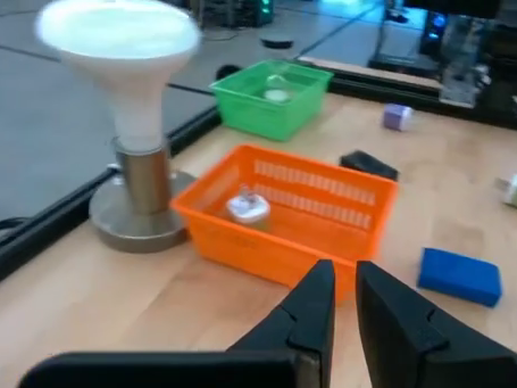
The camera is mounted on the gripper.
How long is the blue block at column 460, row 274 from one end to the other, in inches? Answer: Best guess, 2.5 inches.
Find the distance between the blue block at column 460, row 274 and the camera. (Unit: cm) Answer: Its depth is about 28.9 centimetres.
